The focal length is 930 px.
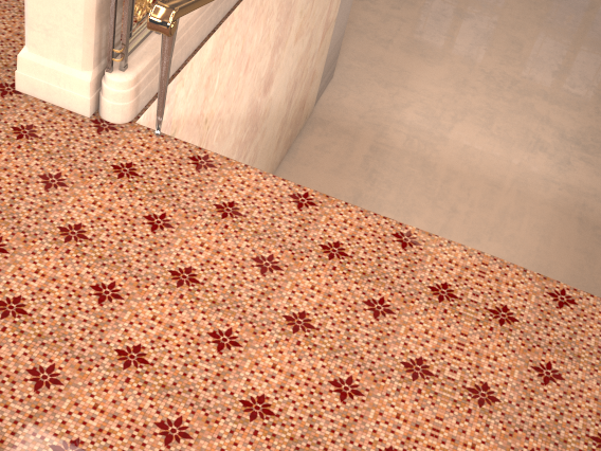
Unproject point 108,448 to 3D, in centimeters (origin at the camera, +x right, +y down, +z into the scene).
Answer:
(-74, 85, 350)

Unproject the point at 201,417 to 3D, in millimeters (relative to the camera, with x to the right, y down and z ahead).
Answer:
(-398, 772, 3692)

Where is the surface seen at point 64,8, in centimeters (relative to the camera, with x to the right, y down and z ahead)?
(-117, -106, 466)

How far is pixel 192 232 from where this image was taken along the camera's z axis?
449cm

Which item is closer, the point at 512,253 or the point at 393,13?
the point at 512,253

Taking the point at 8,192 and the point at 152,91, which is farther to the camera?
the point at 152,91

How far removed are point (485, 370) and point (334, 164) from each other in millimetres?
6111

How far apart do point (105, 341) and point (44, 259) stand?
1.78ft

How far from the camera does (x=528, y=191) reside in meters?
10.5

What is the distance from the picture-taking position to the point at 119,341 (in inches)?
154

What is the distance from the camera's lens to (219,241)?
448 centimetres

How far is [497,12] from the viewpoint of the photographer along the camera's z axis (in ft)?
44.5

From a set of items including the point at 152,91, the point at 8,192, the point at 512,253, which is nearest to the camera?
the point at 8,192

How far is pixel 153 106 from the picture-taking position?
524cm

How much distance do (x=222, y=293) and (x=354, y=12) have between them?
9.15 meters

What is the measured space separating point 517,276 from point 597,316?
427 millimetres

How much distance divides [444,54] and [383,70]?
108cm

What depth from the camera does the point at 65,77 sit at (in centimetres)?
490

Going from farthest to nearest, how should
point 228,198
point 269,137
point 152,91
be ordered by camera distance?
point 269,137 > point 152,91 > point 228,198

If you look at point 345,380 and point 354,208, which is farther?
point 354,208

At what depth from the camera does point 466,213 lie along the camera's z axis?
32.7 feet

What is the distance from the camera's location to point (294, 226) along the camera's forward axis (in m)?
4.68

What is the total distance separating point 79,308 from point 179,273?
0.50 metres
